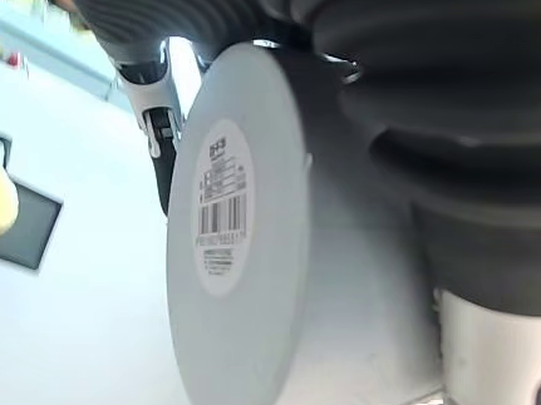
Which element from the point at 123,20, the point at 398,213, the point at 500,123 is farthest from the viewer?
the point at 123,20

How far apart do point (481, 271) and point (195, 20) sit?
3.20 inches

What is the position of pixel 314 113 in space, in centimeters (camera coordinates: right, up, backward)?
(0.8, 1.7, -6.9)

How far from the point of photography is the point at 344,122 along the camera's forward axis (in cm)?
7.1

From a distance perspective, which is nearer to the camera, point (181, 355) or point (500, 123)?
point (500, 123)

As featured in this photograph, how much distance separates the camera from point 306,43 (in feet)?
0.30

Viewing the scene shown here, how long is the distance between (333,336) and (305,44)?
66 millimetres

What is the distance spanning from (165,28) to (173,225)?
0.180 ft

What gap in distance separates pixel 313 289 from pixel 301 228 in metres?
0.01

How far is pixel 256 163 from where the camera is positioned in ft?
0.26

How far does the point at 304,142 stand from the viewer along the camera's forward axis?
0.222ft

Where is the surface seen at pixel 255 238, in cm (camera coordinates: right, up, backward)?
(-0.3, -0.7, -7.8)

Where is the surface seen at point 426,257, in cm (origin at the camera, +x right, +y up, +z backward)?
(3.0, -1.0, -7.1)

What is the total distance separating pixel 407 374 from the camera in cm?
7.2

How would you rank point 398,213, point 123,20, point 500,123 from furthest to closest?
1. point 123,20
2. point 398,213
3. point 500,123

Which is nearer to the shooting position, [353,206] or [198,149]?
[353,206]

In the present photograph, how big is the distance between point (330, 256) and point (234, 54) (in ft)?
0.17

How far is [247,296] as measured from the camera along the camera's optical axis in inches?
3.15

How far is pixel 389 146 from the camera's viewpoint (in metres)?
0.06

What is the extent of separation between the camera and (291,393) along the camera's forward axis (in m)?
0.07

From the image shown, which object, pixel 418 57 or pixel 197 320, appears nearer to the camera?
pixel 418 57

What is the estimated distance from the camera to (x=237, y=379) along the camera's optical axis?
0.08 m

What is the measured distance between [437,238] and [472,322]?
1.7 centimetres
